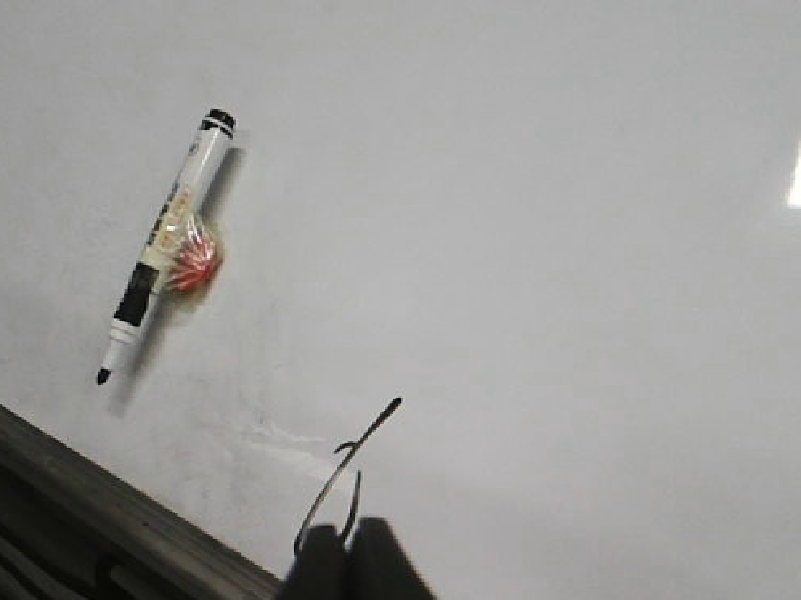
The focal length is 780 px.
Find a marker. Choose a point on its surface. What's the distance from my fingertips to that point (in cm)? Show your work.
Where the fingertips would meet: pixel (353, 581), depth ≈ 11.7 cm
Marker: pixel (211, 143), depth ≈ 36.3 cm
Forward = object depth − fingertip depth = 36.3 − 11.7 = 24.6 cm
Right of the fingertips ≈ -6.4 cm
Down from the fingertips ≈ -13.5 cm
Distance = √(forward² + right² + down²) = √(24.6² + (-6.4)² + (-13.5)²) = 28.8 cm
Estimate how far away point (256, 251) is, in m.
0.36
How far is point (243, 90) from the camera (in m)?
0.39
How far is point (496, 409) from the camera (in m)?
0.28
